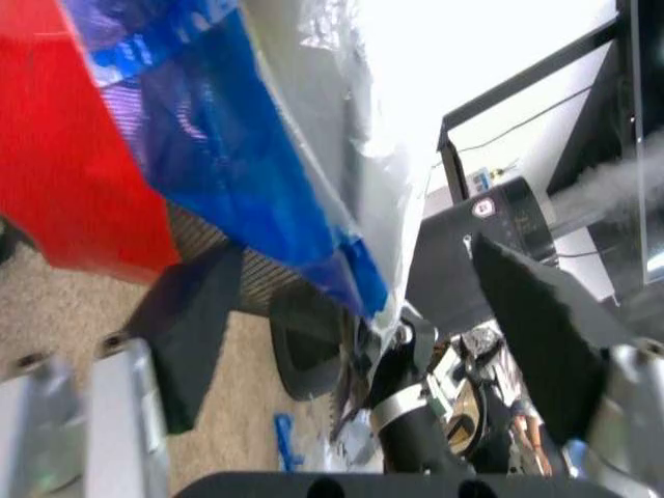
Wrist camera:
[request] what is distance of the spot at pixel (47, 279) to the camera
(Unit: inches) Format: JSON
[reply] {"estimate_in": 14.9}
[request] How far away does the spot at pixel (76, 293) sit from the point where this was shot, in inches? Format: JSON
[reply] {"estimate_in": 15.9}
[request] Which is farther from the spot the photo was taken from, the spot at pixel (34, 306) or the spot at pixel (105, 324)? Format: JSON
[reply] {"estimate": "spot at pixel (105, 324)"}
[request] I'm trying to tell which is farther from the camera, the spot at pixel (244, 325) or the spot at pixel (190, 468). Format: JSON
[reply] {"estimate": "spot at pixel (244, 325)"}
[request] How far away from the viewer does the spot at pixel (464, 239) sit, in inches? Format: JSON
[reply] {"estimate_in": 28.4}
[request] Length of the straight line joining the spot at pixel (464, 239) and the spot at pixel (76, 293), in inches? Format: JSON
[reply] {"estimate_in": 26.6}
